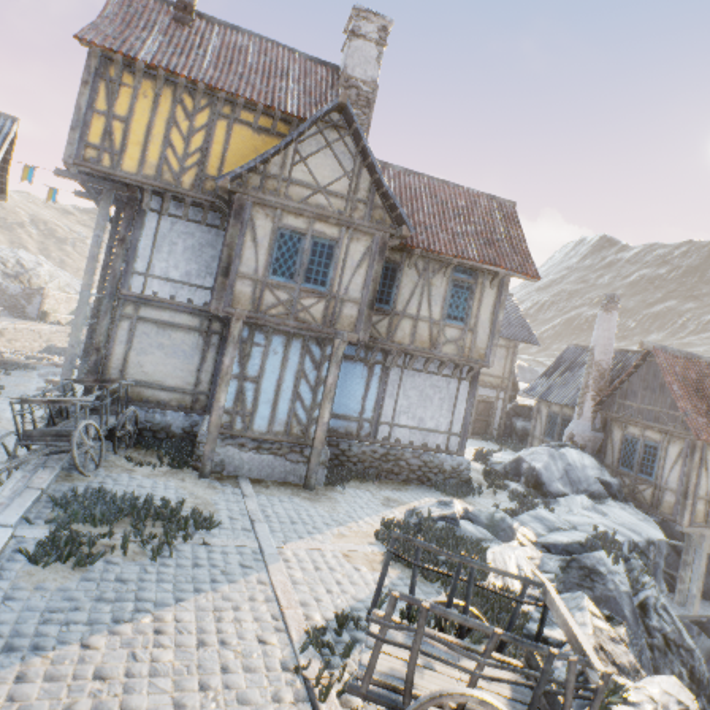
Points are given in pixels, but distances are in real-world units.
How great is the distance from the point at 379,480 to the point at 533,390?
43.9 ft

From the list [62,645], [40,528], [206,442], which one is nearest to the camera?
[62,645]

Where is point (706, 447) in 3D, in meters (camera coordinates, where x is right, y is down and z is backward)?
(12.02, 3.11, -17.09)

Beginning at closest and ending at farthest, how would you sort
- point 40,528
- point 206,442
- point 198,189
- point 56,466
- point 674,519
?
point 40,528 < point 56,466 < point 206,442 < point 198,189 < point 674,519

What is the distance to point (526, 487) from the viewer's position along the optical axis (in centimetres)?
1759

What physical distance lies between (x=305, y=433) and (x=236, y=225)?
563cm

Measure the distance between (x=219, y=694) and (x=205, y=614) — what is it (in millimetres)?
1515

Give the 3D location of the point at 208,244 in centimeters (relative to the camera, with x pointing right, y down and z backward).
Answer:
(-422, -324, -1468)

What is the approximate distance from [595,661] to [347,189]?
37.8 ft

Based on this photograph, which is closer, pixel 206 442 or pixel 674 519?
pixel 206 442

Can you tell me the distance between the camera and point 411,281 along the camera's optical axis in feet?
49.4

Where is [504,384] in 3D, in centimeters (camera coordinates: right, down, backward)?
(854, 156, -2862)

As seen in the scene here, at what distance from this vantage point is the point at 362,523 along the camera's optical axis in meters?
11.6

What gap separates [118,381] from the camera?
12.9m

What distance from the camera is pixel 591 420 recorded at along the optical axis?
68.5 ft

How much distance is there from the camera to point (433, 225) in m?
15.6

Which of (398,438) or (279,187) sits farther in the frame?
(398,438)

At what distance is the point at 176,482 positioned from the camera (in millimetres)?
11953

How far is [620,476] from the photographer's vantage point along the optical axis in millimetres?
19670

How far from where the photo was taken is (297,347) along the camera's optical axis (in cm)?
1343

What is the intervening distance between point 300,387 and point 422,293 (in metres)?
4.68

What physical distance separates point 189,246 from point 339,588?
10217 mm

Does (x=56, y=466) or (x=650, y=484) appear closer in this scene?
(x=56, y=466)
